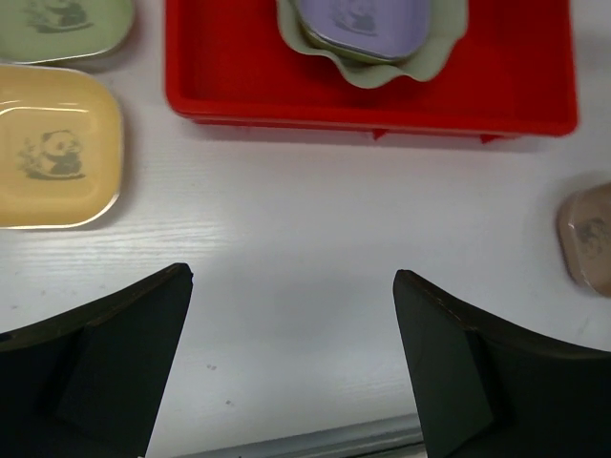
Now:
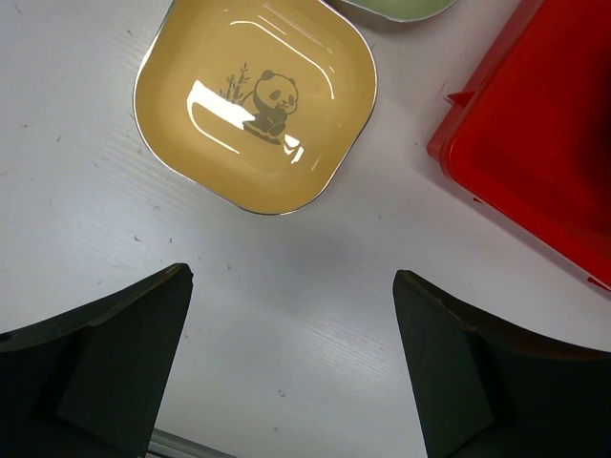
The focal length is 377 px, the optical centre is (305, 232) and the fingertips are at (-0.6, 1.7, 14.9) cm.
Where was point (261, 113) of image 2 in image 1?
[57, 163]
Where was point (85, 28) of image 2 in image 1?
out of view
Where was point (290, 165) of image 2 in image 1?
[100, 184]
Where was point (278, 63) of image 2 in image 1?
[48, 125]
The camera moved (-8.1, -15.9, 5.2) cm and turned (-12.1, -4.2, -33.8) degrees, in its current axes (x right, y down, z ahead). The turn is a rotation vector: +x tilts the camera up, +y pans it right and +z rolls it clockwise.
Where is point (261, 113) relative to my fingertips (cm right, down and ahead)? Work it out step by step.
Match in image 1: (57, 163)
Lens distortion: small
With the camera's turn undone = (57, 163) rotated by (12.1, 4.2, 33.8) degrees = (178, -45)
Parallax in y = -45 - 113 = -158 px
Pixels from centre = -45 - 232 = -277 px
Depth = (focal length · move down - pixels from centre · move ahead) / parallax = (377 · (-15.9) - (-277) · 5.2) / (-158) = (-5994.3 - (-1440.4)) / (-158) = -4553.9 / (-158) = 28.8 cm
Right of the camera = (x - centre x) · depth / focal length = (261 - 305) · 28.8 / 377 = -3.4 cm
Down from the camera = (y - centre y) · depth / focal length = (113 - 232) · 28.8 / 377 = -9.1 cm
Offset = (right, down, depth) - fingertips = (-3.4, -9.1, 28.8) - (-0.6, 1.7, 14.9) = (-2.8, -10.8, 13.9) cm
Between the fingers? no
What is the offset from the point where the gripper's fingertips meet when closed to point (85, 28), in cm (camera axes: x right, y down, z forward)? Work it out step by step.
Match in image 1: out of view, so can't triangulate
Depth ≈ 25.5 cm
Right of the camera ≈ -15.1 cm
Down from the camera ≈ -14.1 cm
Offset = (right, down, depth) - fingertips = (-15.1, -14.1, 25.5) - (-0.6, 1.7, 14.9) = (-14.5, -15.8, 10.6) cm
Between the fingers? no
